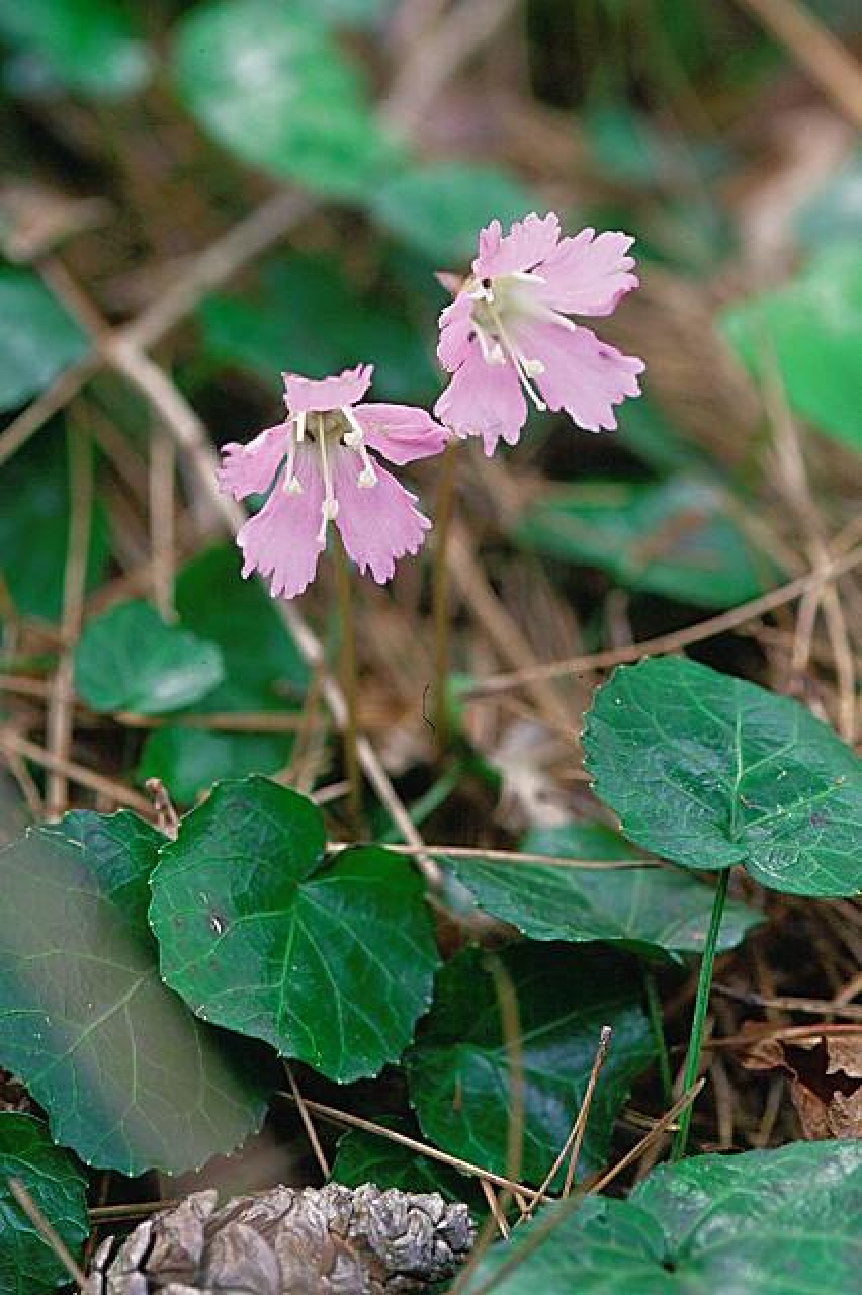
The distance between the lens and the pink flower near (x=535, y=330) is 31 centimeters.
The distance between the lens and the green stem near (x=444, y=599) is 34 centimeters.
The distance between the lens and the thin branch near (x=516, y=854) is 33 centimeters.
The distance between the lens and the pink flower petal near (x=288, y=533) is 30 centimeters.
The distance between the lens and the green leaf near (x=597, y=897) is 33 centimeters.
